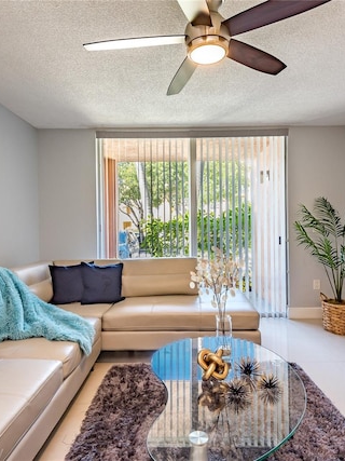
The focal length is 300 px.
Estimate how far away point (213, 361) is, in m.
1.597
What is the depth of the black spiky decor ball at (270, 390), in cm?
155.5
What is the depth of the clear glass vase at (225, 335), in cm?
208.8
